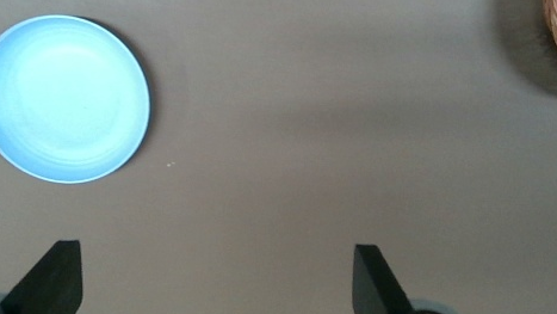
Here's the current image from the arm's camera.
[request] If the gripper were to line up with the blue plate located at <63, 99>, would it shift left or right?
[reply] Left
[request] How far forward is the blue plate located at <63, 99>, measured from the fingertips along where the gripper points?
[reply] 38.6 cm
